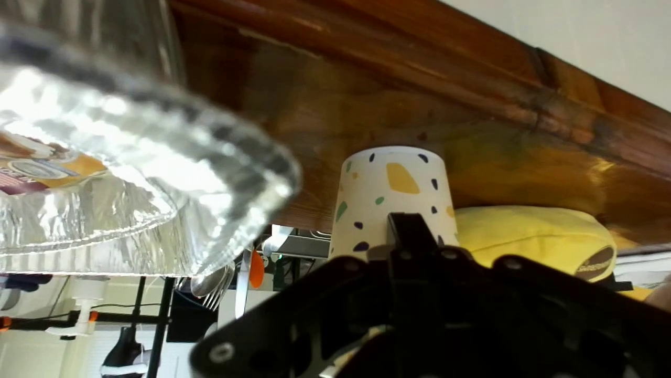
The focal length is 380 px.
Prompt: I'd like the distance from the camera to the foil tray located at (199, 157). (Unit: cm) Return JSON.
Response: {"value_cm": 4.7}

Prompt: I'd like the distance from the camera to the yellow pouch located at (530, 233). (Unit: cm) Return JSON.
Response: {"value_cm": 25.9}

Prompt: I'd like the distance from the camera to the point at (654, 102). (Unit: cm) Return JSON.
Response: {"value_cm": 21.2}

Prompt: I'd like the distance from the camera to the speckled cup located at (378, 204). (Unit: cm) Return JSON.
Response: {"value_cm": 18.3}

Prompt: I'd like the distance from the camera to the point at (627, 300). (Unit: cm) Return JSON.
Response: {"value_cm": 10.3}

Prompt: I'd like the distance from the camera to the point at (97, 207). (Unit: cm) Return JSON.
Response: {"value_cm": 22.3}

